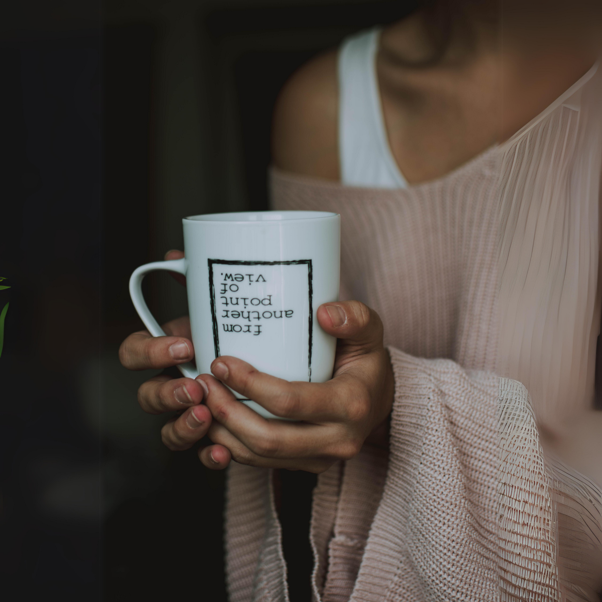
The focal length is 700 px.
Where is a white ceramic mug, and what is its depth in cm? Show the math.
Pixel: (256, 291)
Endpoints: (136, 269), (337, 300)
Span in pixels = sqrt((337 - 136)**2 + (300 - 269)**2) = 203 px
Physical span ~ 9.7 cm
Distance from the camera = focal length * physical span / span in pixels = 700 * 9.7 / 203 = 33.4 cm
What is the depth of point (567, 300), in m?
0.253
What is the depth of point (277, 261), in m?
0.324
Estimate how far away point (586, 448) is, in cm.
25.4
